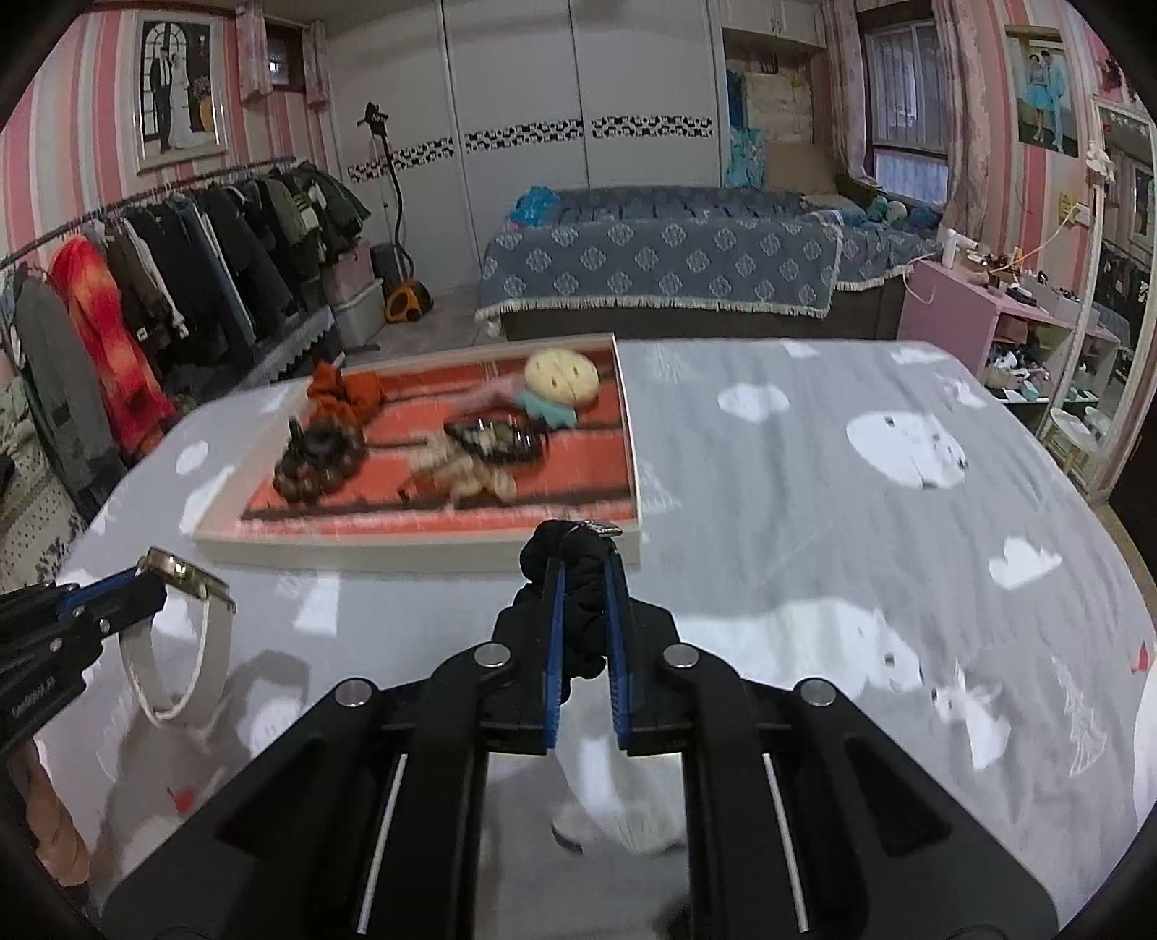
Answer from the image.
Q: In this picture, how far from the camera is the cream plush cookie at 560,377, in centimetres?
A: 34.8 cm from the camera.
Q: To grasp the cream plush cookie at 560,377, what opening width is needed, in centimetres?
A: Best guess: 6.1 cm.
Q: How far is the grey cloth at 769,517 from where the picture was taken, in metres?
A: It's about 0.253 m away.
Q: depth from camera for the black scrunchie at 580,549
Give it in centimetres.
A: Somewhere near 12.4 cm.
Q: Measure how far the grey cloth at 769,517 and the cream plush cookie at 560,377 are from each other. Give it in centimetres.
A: Approximately 18.9 cm.
